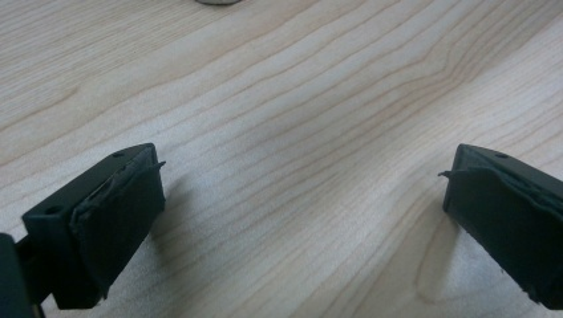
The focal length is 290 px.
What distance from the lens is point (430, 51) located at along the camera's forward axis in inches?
4.79

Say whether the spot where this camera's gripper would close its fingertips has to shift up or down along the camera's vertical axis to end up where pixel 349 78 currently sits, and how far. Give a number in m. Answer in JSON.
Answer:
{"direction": "up", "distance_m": 0.034}

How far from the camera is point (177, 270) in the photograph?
8.9cm

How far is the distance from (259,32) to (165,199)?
79 millimetres

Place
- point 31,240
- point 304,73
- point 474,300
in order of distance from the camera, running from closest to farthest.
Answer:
point 31,240, point 474,300, point 304,73

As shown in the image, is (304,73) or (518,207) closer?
(518,207)

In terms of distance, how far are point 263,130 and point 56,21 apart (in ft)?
0.346

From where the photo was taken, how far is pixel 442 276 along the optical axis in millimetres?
90

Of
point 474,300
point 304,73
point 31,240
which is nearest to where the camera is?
point 31,240

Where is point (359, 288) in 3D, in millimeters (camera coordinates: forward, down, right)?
(88, 40, 24)

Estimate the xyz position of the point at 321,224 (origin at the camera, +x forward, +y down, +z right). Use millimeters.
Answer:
(95, 22, 13)

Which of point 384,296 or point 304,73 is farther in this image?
point 304,73

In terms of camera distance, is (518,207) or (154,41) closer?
(518,207)

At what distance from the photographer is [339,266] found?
91 millimetres

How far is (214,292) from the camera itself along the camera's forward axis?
8.7 centimetres

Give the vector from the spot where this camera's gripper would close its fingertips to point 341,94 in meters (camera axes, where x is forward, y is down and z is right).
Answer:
(0.002, -0.027, 0.014)

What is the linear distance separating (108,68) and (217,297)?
0.099 metres

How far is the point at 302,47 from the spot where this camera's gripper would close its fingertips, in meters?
0.050

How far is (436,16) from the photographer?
0.129 metres

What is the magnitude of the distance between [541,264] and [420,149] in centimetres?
5.4

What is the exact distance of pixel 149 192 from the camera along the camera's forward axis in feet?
0.258

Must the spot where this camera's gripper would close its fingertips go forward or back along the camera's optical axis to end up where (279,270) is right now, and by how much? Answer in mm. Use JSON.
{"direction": "back", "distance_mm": 22}

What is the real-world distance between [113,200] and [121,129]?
5.2cm

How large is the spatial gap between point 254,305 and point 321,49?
100 millimetres

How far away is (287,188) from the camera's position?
9.9 centimetres

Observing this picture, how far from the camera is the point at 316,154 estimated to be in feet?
0.341

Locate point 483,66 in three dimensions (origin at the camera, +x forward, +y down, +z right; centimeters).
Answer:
(11.9, -3.9, 8.4)
